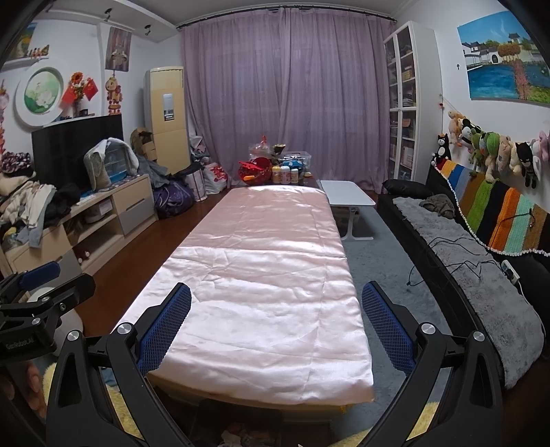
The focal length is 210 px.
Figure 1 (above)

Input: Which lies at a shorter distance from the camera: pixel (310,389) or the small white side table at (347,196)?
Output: That would be pixel (310,389).
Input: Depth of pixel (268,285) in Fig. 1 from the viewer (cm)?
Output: About 49 cm from the camera.
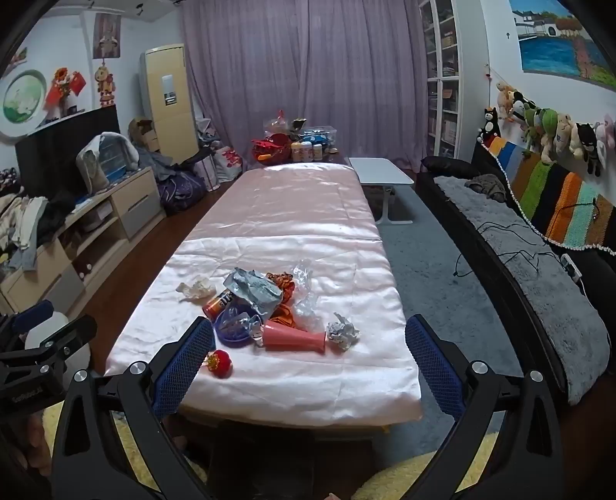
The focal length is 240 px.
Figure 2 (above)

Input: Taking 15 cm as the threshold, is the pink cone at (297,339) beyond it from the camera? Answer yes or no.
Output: Yes
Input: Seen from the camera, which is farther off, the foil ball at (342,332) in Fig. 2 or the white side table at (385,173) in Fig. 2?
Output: The white side table sits farther back.
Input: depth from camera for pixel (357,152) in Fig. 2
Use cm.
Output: The camera is 230 cm from pixel (357,152) in Fig. 2.
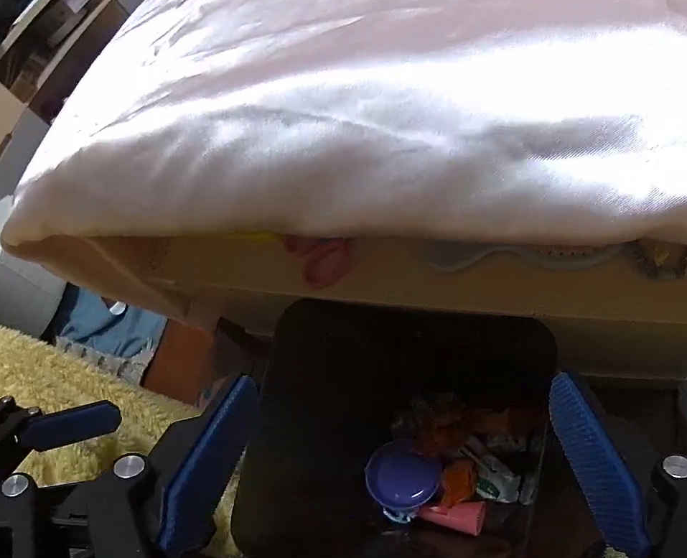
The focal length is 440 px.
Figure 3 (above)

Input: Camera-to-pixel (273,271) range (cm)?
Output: About 34 cm.
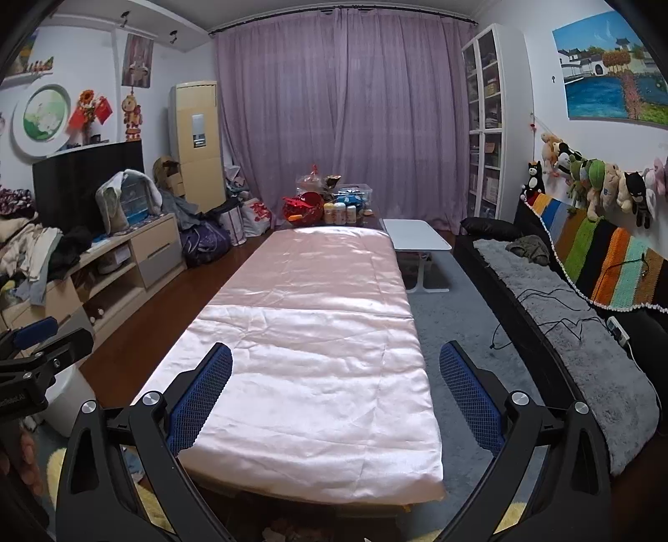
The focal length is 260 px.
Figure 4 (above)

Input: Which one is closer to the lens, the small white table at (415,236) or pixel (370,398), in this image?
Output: Pixel (370,398) is nearer.
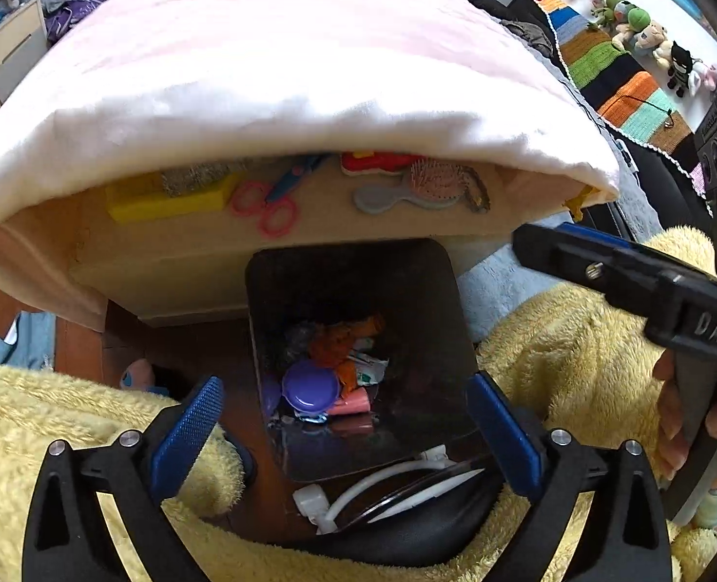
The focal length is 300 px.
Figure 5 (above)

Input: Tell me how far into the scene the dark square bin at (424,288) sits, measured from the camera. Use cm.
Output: It's about 33 cm away.
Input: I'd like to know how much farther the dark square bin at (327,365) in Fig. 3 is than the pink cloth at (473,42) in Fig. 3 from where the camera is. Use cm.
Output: The dark square bin at (327,365) in Fig. 3 sits 23 cm further back.
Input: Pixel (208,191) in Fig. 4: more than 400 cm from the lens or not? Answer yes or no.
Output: No
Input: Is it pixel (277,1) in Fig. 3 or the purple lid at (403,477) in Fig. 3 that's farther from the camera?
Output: The purple lid at (403,477) in Fig. 3 is further away.
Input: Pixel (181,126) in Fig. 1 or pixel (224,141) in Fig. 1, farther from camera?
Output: Pixel (224,141) in Fig. 1 sits farther back.
